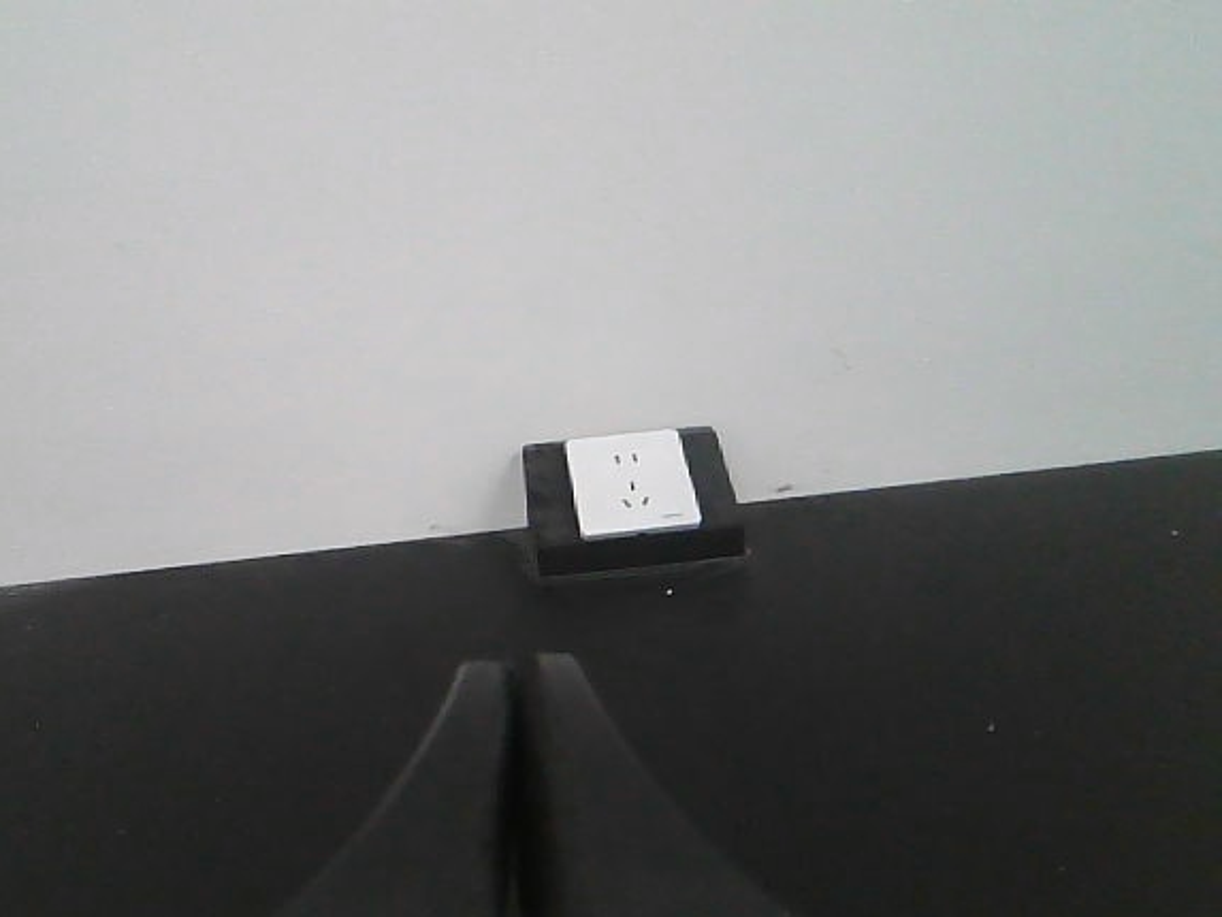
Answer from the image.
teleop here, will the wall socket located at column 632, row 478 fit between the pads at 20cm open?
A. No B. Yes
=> B. Yes
